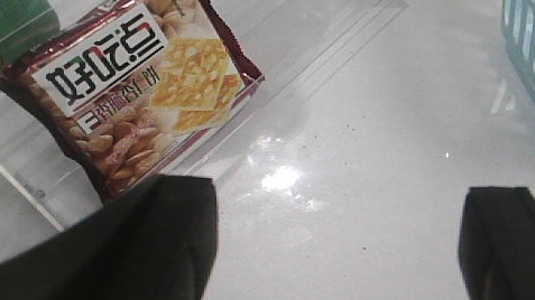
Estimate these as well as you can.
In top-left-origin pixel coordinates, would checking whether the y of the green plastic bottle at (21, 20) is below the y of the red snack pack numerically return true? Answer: Yes
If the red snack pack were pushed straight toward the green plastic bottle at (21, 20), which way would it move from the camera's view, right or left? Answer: Left
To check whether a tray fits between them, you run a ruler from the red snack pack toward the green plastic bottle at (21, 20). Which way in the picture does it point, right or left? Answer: Left
